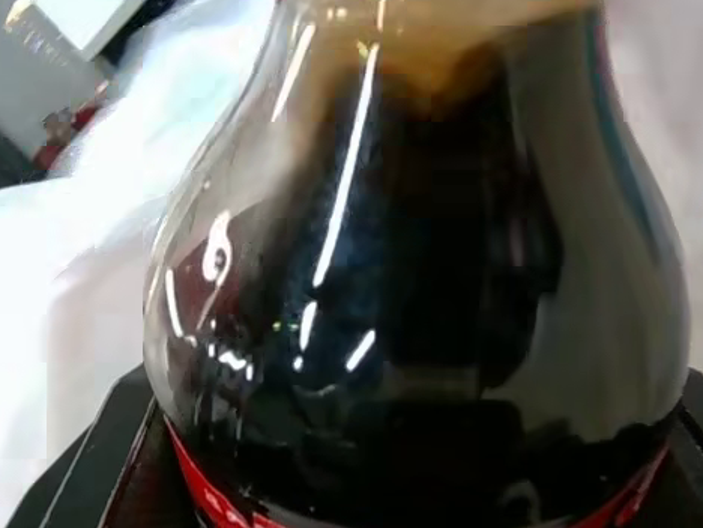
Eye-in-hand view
the surface at [54, 477] range from camera (cm):
6.2
the surface at [675, 412] depth from viewpoint (cm):
6.6
true distance the surface at [54, 477] to the surface at [675, 412] (cm):
6.9
